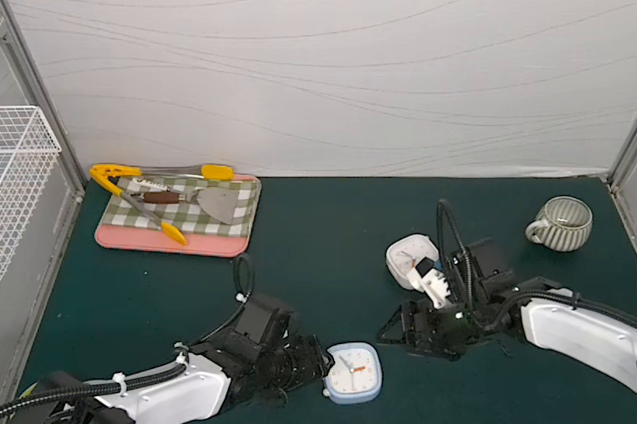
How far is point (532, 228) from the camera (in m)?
1.074
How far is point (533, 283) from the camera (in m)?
0.715
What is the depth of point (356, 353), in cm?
93.9
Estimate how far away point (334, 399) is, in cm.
90.4
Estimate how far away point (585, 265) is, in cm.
110.4
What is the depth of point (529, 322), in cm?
66.1
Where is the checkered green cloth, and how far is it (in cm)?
(246, 219), 114.8 cm
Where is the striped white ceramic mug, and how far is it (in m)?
(565, 220), 1.149 m
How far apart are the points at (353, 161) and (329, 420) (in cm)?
58.1
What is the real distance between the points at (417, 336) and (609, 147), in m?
0.710
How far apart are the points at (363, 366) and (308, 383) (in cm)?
13.8
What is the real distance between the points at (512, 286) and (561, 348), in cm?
10.5
